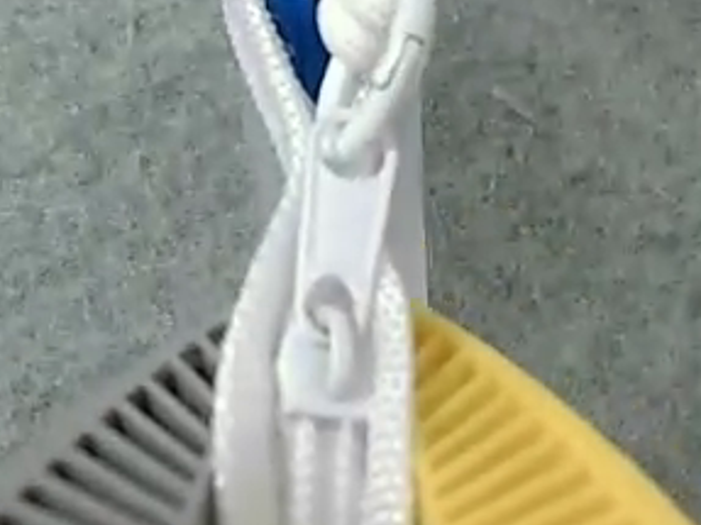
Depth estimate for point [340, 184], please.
118 mm
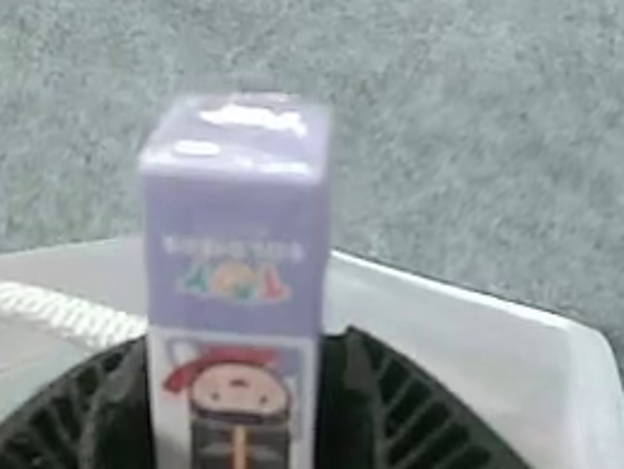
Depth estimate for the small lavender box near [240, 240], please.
111 mm
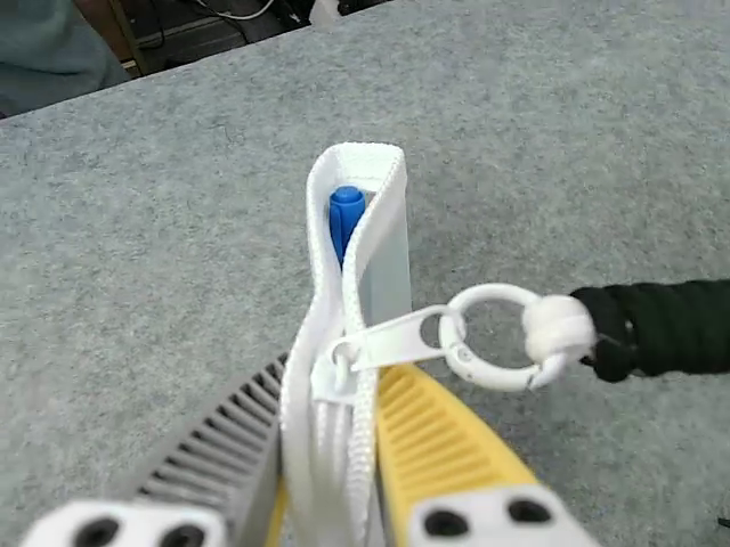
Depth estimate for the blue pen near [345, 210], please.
153 mm
